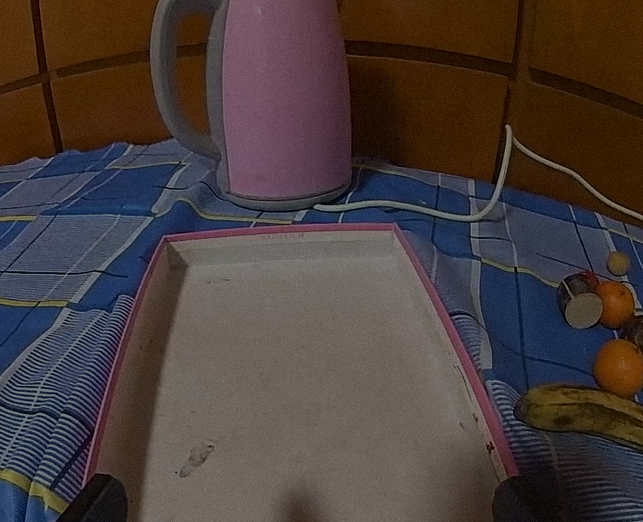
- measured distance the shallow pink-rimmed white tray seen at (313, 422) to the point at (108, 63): 26.2 inches
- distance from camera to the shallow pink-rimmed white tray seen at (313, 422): 8.5 inches
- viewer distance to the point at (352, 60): 20.6 inches
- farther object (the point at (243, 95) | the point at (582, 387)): the point at (243, 95)
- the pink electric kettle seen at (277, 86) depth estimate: 14.5 inches
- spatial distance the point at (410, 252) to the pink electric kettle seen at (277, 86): 7.4 inches
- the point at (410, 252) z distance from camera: 12.2 inches
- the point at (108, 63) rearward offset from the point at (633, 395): 15.0 inches
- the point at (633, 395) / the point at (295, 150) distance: 13.4 inches
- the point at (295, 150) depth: 15.8 inches
